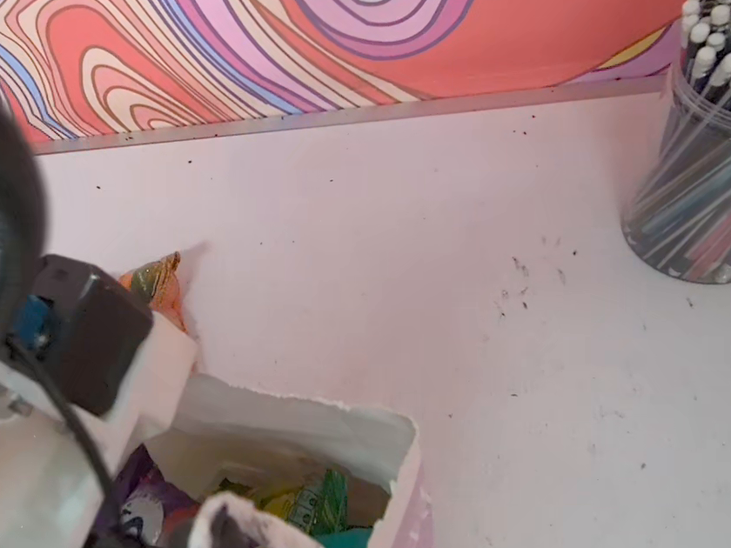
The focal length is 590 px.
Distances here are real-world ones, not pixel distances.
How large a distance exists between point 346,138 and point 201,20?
0.593 ft

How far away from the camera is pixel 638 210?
47.6 cm

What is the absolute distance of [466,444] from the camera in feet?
1.44

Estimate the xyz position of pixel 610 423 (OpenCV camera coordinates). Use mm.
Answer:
(144, 86, 440)

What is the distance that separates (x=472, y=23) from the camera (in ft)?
1.79

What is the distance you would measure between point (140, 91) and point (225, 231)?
0.671 ft

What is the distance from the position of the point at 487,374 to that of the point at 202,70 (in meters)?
0.39

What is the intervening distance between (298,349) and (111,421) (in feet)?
1.09

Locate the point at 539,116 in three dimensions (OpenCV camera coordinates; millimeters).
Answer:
(141, -131, 562)

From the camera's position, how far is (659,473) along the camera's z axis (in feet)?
1.39

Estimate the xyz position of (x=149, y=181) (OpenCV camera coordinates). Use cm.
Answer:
(-23.3, -9.3, 59.2)

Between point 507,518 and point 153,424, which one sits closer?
point 153,424

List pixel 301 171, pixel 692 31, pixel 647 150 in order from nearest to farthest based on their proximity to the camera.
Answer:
pixel 692 31 → pixel 647 150 → pixel 301 171

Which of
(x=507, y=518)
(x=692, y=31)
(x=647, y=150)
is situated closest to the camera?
(x=692, y=31)

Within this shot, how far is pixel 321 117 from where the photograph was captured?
617 mm

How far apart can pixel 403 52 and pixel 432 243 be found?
182mm

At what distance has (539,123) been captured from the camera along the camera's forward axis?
0.56 meters

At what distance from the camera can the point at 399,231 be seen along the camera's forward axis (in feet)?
1.72

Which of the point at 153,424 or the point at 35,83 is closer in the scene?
the point at 153,424

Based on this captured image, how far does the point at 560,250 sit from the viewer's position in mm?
500

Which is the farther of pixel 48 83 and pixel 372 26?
pixel 48 83

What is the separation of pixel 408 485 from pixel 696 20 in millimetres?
269

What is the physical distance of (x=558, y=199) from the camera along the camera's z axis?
20.53 inches
